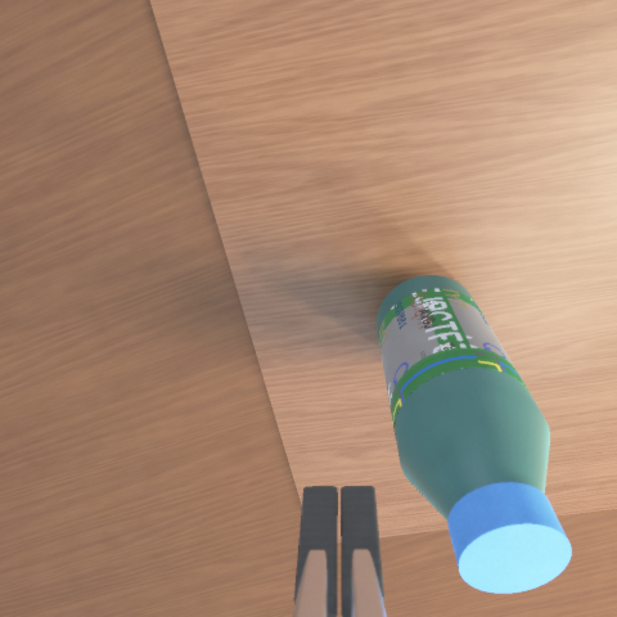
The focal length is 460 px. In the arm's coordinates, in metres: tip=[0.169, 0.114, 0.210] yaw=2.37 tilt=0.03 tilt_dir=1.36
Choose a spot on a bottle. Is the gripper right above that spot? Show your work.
Bottle: pixel (469, 435)
Going straight down, the gripper lands at: (335, 298)
Offset right in the image ≈ 0.039 m
Offset up in the image ≈ 0.006 m, ignoring height (the point only appears below the landing spot because of the viewpoint)
Image right, in the arm's axes = (cos(yaw), sin(yaw)) = (cos(2.37), sin(2.37)) = (-0.717, 0.697)
Image up, in the arm's axes = (-sin(yaw), cos(yaw)) = (-0.697, -0.717)
Move = offset right × image right + offset up × image up = 0.039 × (-0.717, 0.697) + 0.006 × (-0.697, -0.717) = (-0.032, 0.023) m
Target = tip + move = (0.169, 0.114) + (-0.032, 0.023) = (0.137, 0.137) m
Distance to move = √((-0.032)² + 0.023²) = 0.039 m
Lined up (within 0.02 m)? 0.039 ≥ 0.02, so no
